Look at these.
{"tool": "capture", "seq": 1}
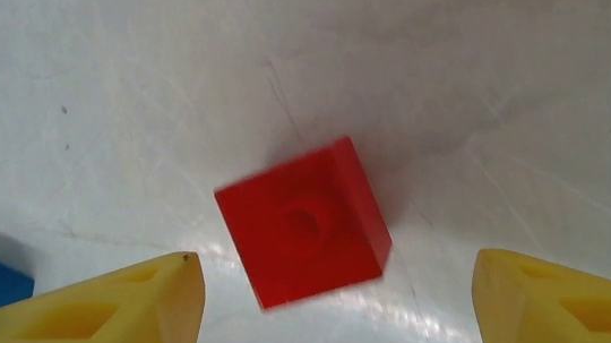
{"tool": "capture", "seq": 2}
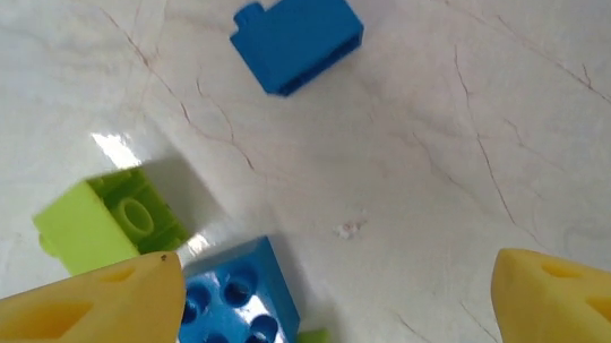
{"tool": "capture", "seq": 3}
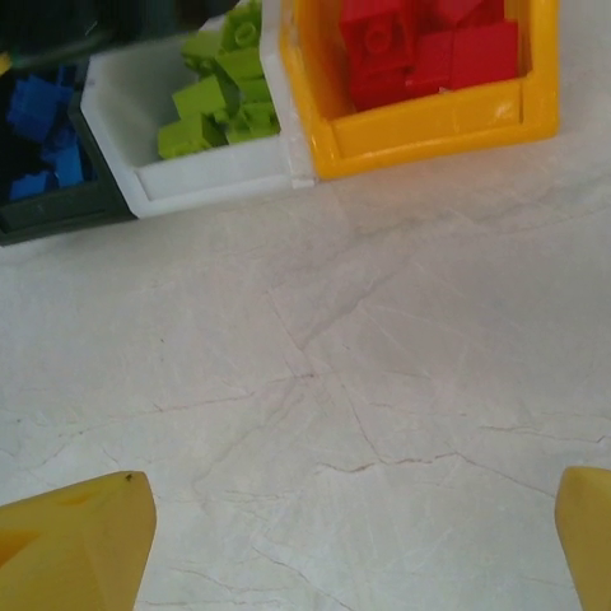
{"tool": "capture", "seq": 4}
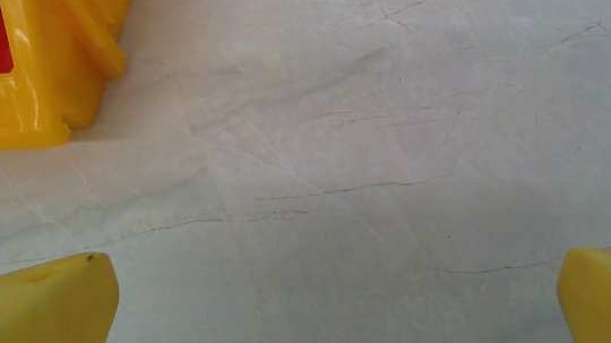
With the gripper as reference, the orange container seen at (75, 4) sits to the left.
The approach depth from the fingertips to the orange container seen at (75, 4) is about 106 millimetres.
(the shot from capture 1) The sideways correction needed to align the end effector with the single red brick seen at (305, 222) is 7 millimetres left.
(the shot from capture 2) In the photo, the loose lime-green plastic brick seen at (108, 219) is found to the left of the gripper.
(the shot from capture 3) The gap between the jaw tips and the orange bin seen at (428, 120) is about 192 millimetres.
